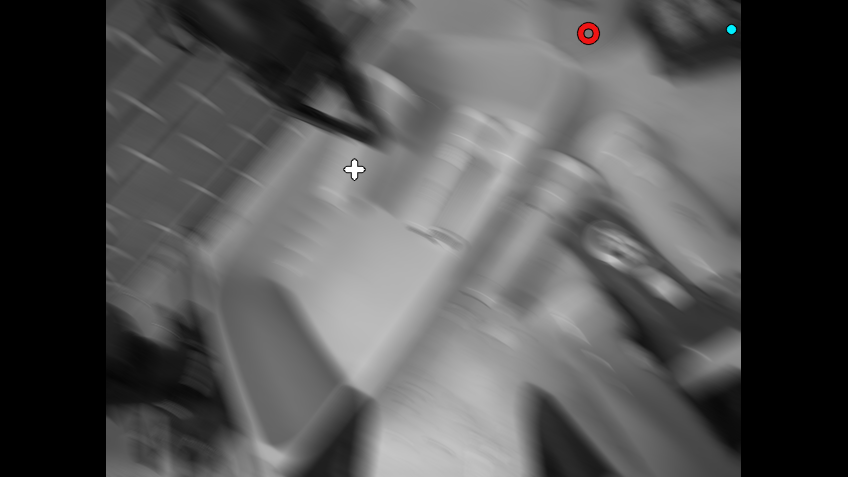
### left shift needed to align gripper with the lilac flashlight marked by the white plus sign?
yes

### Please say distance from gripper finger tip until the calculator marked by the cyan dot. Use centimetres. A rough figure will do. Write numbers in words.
thirty-three centimetres

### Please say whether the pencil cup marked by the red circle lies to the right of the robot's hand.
yes

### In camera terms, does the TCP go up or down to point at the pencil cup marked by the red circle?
up

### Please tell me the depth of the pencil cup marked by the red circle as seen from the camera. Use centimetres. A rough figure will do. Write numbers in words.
twenty-six centimetres

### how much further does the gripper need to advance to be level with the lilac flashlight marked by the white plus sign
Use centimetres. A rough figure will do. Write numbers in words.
nineteen centimetres

